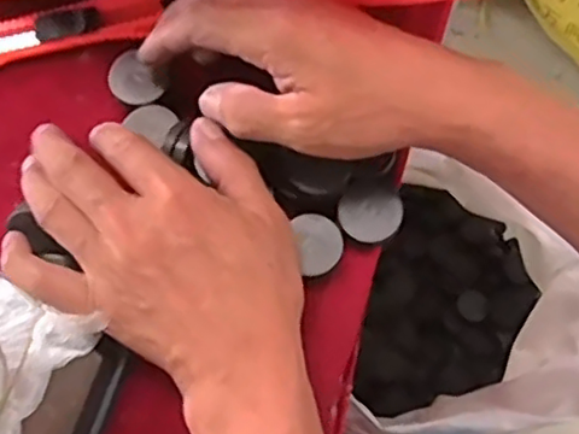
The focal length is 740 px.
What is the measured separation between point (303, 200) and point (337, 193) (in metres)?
0.018

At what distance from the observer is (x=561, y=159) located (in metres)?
0.331

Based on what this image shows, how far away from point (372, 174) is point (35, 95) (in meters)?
0.190

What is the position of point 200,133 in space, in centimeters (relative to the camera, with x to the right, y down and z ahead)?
(-4.2, -4.0, 36.6)

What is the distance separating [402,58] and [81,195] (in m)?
0.157

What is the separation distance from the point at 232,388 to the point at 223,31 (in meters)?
0.162

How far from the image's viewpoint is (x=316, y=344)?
1.213ft

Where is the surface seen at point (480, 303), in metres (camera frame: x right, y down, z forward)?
(0.192, 0.087, 0.733)

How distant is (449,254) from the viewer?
74.6cm

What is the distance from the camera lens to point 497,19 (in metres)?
1.194

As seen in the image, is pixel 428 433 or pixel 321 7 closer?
pixel 321 7

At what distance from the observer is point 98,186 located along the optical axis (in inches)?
13.51

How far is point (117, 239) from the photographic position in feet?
1.088

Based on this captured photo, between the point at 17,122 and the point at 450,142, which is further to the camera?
the point at 17,122

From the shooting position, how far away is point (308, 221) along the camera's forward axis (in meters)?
0.372

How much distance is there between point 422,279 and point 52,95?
449 mm

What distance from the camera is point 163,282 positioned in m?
0.328

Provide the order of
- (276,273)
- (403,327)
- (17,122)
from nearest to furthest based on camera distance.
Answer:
(276,273)
(17,122)
(403,327)

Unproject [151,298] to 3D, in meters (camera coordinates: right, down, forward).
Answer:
(-0.061, 0.036, 0.331)

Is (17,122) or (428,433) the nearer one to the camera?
(17,122)

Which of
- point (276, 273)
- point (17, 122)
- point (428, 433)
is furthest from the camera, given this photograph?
point (428, 433)

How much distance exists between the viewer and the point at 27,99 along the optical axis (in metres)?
0.421

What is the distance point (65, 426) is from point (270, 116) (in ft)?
0.555
